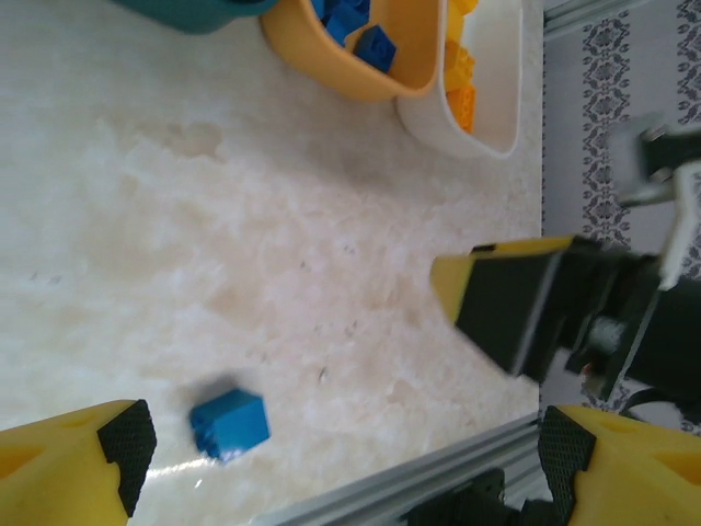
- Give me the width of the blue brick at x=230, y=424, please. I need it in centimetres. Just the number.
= 4.8
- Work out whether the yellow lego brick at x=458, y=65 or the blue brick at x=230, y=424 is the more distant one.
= yellow lego brick
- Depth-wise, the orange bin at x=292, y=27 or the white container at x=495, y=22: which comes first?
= orange bin
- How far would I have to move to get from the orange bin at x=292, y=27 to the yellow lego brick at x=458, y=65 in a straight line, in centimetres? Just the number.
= 22.7
